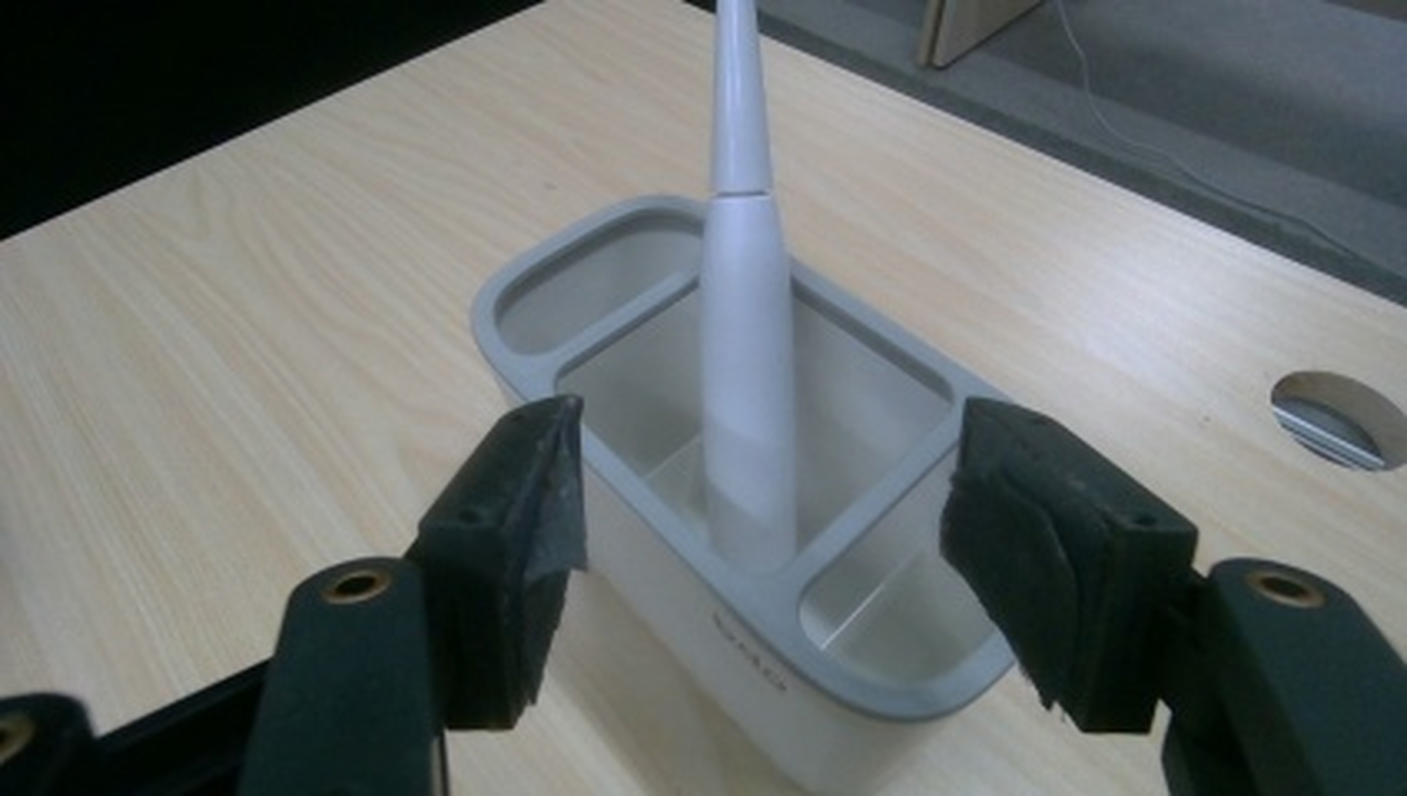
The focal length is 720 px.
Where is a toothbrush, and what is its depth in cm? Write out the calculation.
Location: (744, 333)
Edge pixels: (701, 285), (791, 285)
Size in pixels = 791 - 701 = 90 px
Physical size: about 2.2 cm
Distance = focal length * physical size / size in pixels = 720 * 2.2 / 90 = 17.6 cm
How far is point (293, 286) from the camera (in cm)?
35.5
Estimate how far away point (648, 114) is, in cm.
43.9
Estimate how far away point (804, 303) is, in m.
0.189
